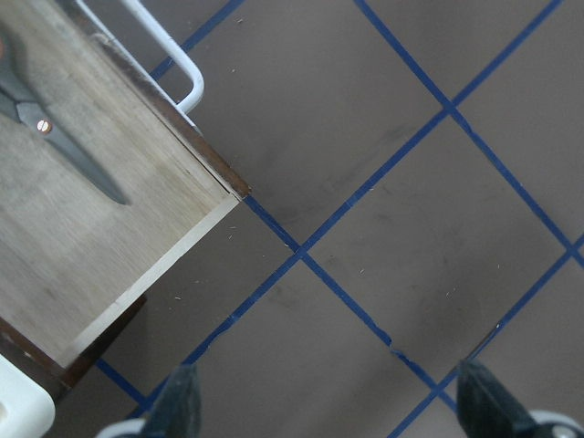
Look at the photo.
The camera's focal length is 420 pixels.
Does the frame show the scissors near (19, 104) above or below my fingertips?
Above.
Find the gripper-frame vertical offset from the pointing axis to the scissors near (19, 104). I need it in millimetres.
127 mm up.
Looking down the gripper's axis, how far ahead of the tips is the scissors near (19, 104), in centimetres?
Approximately 16.4 cm.
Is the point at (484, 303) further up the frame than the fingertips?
Yes.
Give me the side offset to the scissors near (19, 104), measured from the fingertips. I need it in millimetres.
217 mm to the left.
